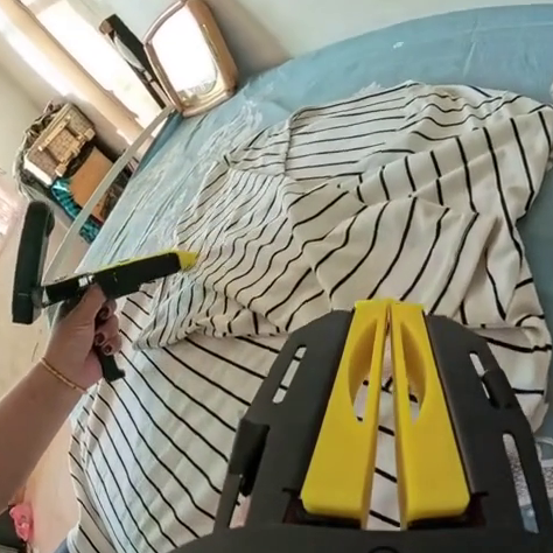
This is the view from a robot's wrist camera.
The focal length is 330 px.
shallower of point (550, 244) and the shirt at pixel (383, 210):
Point (550, 244)
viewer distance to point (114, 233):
106.6 cm
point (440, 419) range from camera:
6.4 cm
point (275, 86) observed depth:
82.1 cm
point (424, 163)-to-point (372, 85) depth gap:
20.5 cm
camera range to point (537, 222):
19.5 cm
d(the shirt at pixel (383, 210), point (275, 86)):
70.3 cm
